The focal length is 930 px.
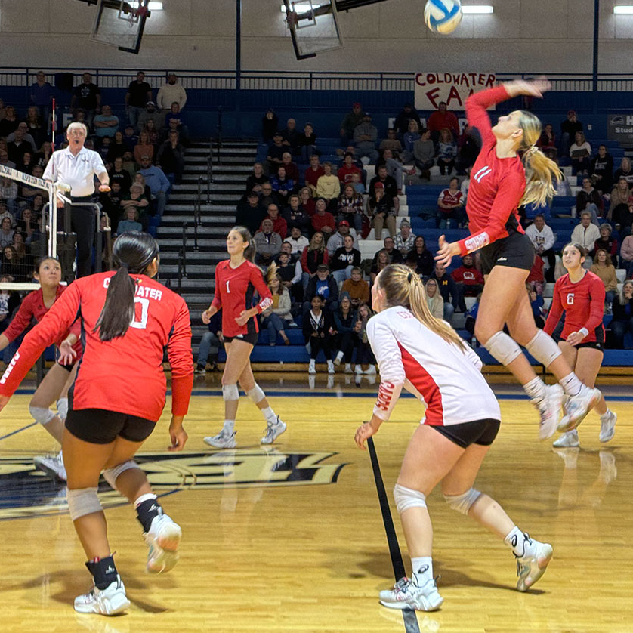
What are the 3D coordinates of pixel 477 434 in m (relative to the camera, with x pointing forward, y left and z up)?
(4.31, -0.74, -0.54)

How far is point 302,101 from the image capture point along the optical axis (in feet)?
77.1

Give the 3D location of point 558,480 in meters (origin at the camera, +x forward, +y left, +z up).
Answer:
(7.18, -1.85, -1.25)

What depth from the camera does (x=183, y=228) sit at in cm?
1724

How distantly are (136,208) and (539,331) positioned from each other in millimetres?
11629

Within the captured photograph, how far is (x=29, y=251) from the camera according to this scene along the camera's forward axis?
15027 millimetres

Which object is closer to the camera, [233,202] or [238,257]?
[238,257]

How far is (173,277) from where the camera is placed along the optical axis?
17544 mm

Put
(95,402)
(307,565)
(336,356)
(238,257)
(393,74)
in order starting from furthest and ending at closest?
(393,74) → (336,356) → (238,257) → (307,565) → (95,402)

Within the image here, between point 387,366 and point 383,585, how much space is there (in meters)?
1.20

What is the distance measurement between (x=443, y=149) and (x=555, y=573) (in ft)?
54.0

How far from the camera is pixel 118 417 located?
13.5 feet

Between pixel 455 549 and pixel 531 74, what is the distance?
20356 mm

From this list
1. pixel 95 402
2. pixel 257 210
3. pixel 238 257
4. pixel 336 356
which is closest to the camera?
pixel 95 402

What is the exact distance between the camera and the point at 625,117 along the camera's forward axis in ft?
74.9

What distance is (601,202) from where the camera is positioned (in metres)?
18.6

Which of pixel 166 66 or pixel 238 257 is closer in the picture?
pixel 238 257

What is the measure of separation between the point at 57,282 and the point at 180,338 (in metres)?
3.20

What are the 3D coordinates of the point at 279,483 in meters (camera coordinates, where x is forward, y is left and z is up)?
(6.93, 0.28, -1.23)

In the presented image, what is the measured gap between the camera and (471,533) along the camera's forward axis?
18.7ft

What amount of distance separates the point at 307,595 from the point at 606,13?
22.7 m

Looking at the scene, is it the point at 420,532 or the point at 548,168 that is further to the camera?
the point at 548,168

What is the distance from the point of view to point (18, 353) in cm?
429
